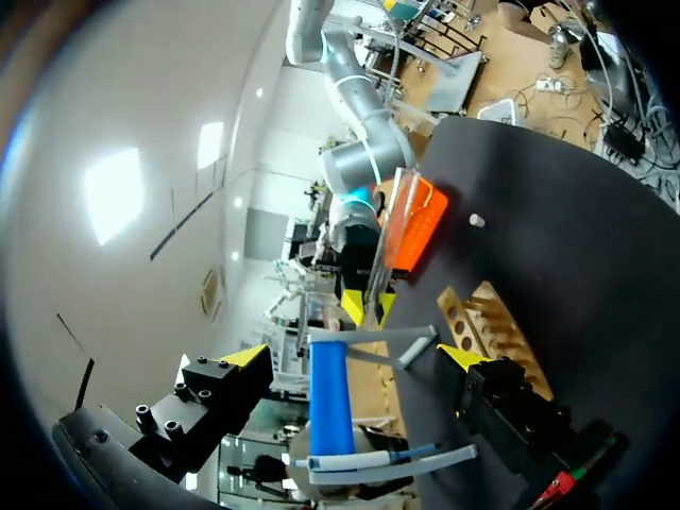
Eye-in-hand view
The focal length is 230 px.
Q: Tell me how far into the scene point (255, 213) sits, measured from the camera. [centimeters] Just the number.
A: 533.4
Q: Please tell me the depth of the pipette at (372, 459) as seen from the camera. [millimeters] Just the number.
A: 238
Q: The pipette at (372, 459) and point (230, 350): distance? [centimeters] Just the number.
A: 494.2
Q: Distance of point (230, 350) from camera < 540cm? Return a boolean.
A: true
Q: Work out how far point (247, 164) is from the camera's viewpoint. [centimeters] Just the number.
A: 405.2
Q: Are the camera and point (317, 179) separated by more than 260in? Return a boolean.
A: false
